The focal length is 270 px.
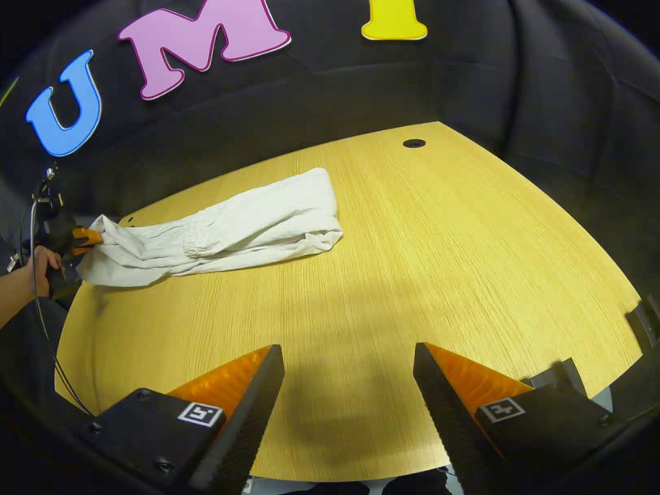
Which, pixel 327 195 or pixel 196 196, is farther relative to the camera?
pixel 196 196

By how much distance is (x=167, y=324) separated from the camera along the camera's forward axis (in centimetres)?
34.3

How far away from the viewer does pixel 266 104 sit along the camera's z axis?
0.529 metres

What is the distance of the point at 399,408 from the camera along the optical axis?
0.640ft

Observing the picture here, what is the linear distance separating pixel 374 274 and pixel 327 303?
0.073 m

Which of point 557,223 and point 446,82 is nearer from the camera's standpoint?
point 557,223

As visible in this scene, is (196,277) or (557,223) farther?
(196,277)

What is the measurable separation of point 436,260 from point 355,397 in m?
0.209

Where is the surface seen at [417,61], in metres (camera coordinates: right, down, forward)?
(0.218, -0.535, 0.463)

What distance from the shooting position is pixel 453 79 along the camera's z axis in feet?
1.669

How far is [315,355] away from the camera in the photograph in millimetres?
261

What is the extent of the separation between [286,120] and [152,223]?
0.498m

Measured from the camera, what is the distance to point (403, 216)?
38.4cm

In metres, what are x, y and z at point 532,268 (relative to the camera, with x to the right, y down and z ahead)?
(0.250, 0.033, 0.248)

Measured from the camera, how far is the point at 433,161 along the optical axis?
475mm

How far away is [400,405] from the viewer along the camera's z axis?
0.197 meters

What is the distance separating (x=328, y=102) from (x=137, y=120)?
0.518 m
